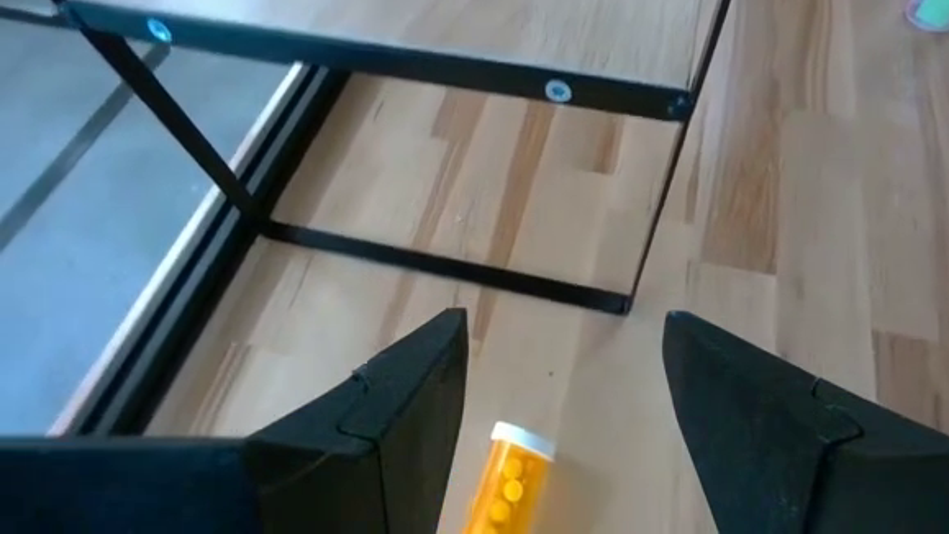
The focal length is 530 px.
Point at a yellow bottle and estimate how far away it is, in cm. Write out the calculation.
Pixel: (522, 452)
Opposite edges: (483, 477), (540, 493)
Size in pixels = √((540 − 483)² + (493 − 477)²) = 59 px
Physical size ≈ 2.4 cm
Distance from the camera = focal length × physical size / size in pixels = 530 × 2.4 / 59 = 21.6 cm
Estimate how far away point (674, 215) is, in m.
0.282
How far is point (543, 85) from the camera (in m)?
0.143
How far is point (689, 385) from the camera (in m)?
0.093
